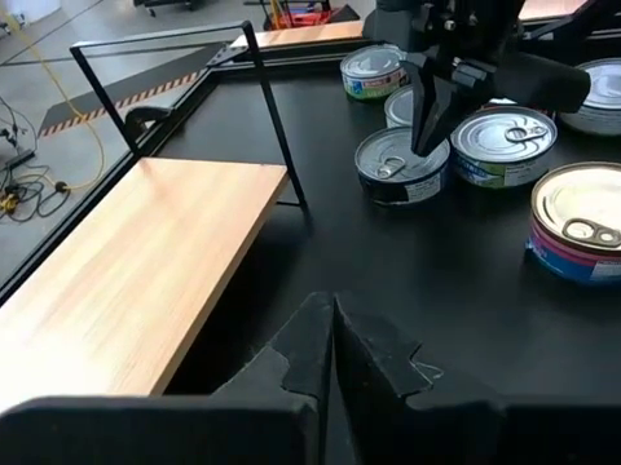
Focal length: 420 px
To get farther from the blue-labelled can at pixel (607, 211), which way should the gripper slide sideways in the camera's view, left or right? Left.
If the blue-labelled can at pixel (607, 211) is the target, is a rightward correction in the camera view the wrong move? No.
